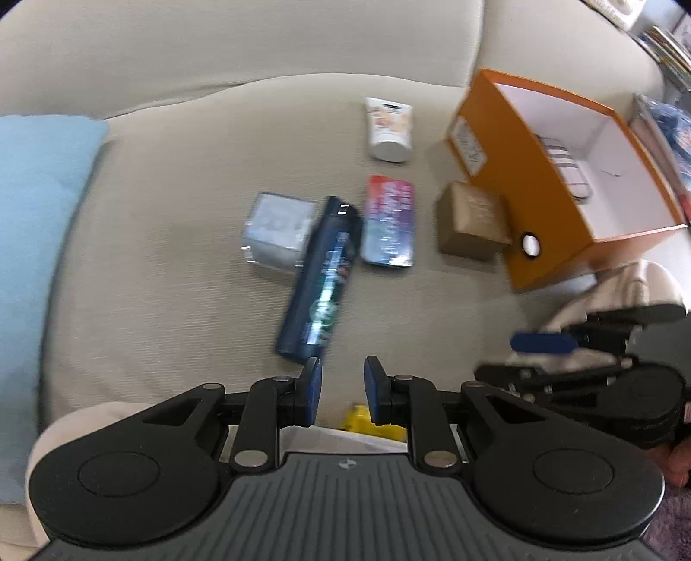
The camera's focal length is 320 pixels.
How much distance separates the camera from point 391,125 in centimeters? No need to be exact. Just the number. 30
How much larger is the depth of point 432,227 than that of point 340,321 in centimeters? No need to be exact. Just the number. 5
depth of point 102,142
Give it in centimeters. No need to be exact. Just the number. 27
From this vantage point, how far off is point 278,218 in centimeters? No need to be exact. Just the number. 22
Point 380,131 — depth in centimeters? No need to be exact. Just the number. 30
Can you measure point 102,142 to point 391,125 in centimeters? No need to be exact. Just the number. 36
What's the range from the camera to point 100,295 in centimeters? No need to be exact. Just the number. 22
